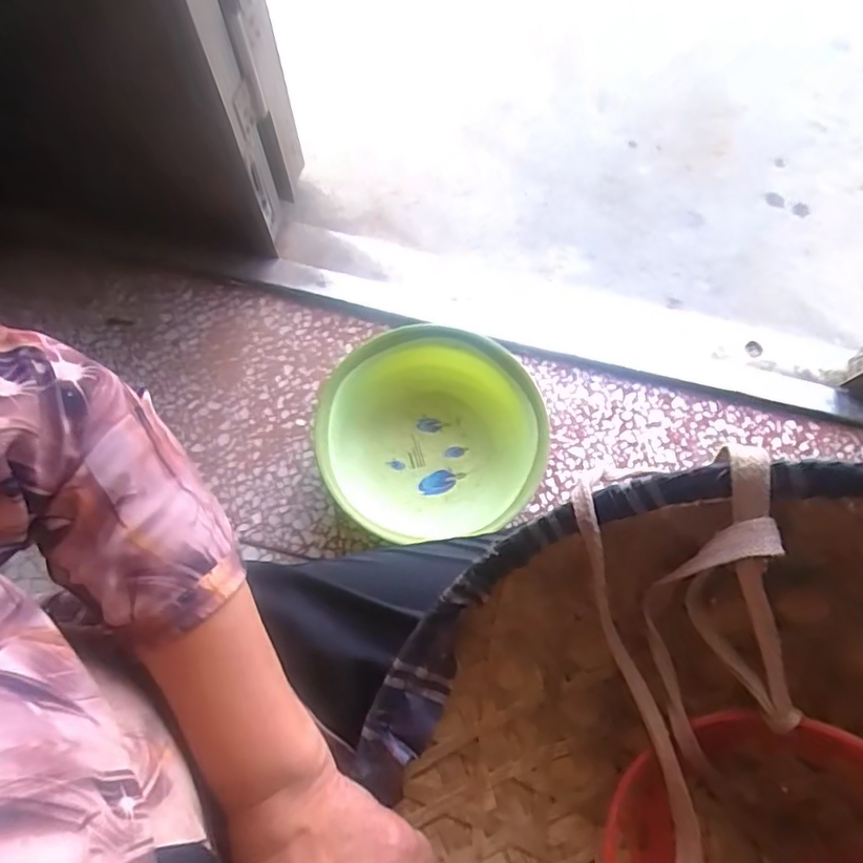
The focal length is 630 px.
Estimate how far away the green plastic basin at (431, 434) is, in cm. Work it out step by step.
Endpoints: (313, 434), (550, 434)
Real size ≈ 30.0 cm
Apparent size = 550 - 313 = 237 px
Distance = focal length * real size / apparent size = 630 * 30.0 / 237 = 79.7 cm
